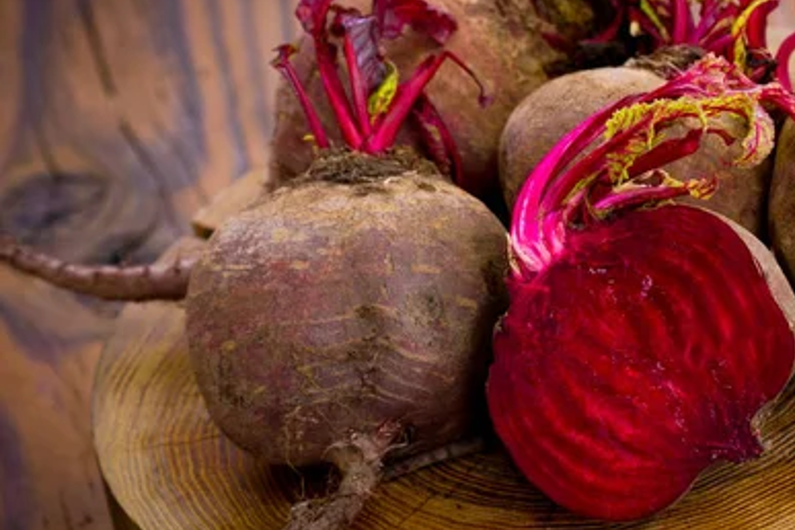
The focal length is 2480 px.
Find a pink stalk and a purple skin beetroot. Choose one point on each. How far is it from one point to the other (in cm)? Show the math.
Pink stalk: pixel (623, 136), depth ~ 61.7 cm
Purple skin beetroot: pixel (639, 305), depth ~ 60.4 cm
Difference across the image ~ 4.2 cm
Depth difference = 61.7 - 60.4 = 1.3 cm
Distance = sqrt(difference across the image**2 + depth difference**2) = sqrt(4.2**2 + 1.3**2) = 4.4 cm
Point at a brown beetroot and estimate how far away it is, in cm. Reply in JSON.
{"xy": [483, 38], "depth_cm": 70.7}
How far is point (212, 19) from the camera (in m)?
0.945
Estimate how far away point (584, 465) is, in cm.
60.9
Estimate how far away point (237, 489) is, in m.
0.649
